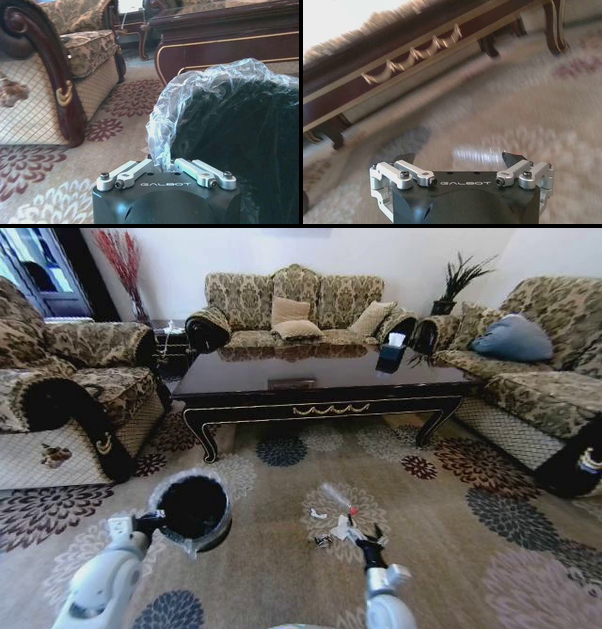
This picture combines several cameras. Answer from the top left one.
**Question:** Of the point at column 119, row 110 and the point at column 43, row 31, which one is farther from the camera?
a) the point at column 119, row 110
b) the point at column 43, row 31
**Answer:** a

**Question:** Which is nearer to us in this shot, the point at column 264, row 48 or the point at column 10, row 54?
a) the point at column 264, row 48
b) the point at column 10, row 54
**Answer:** b

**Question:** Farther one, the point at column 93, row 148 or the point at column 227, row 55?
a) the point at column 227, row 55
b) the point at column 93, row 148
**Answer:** b

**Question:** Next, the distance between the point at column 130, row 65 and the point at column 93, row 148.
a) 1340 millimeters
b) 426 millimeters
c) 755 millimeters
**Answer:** a

